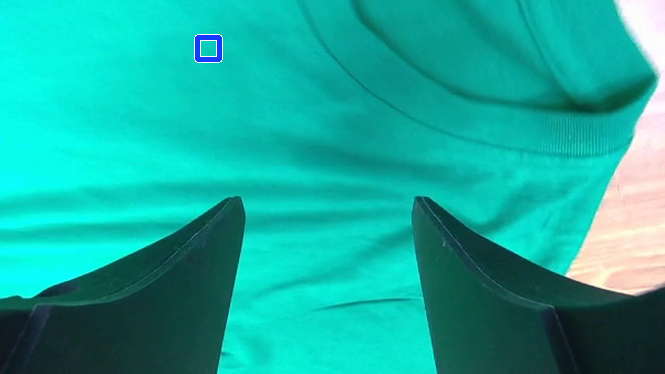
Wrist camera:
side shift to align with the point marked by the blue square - 50 mm left.
